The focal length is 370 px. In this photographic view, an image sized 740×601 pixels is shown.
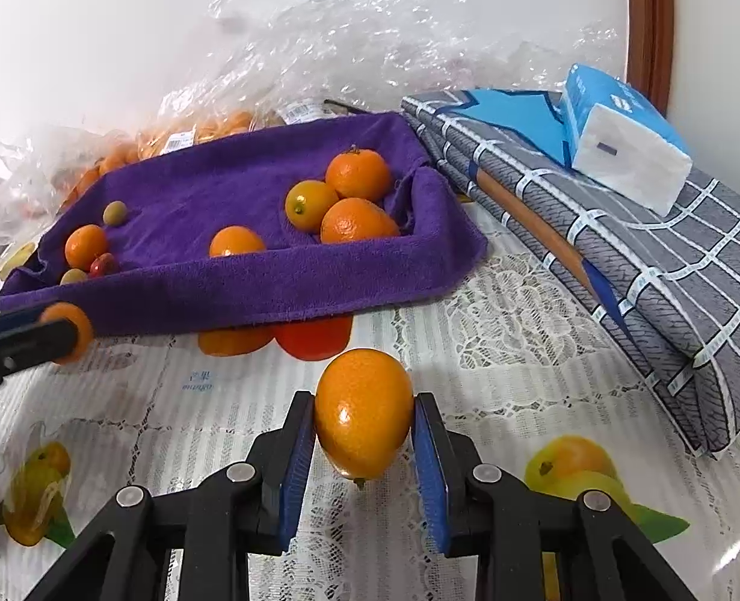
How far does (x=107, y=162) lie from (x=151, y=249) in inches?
10.84

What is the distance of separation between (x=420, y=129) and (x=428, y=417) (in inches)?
9.91

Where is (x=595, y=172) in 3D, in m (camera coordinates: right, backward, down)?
(0.158, -0.213, -0.090)

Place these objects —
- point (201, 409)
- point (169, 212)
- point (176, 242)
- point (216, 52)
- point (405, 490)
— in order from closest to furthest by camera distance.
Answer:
point (405, 490), point (201, 409), point (176, 242), point (169, 212), point (216, 52)

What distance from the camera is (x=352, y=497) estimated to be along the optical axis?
119 millimetres

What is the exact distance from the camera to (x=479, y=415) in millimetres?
137

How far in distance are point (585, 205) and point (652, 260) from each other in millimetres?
44

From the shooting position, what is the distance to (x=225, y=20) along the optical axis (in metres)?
0.355

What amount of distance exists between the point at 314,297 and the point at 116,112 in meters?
0.526

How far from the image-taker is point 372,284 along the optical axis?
17.0cm

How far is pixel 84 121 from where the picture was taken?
0.415 metres

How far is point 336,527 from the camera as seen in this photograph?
0.363ft

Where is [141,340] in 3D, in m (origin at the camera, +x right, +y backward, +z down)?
(-0.132, -0.184, 0.023)

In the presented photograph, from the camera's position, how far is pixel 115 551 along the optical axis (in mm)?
45

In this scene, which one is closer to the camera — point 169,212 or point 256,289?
point 256,289

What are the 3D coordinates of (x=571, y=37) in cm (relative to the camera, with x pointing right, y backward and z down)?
(28.5, -36.6, -37.2)

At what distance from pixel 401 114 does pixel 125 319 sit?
270 mm

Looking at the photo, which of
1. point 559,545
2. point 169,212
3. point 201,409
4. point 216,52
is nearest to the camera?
point 559,545

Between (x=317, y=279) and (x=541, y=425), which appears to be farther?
(x=317, y=279)

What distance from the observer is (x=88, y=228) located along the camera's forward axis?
0.233 m

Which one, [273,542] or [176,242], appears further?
[176,242]

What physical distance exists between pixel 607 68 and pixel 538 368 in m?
0.516

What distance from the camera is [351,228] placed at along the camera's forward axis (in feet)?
0.580
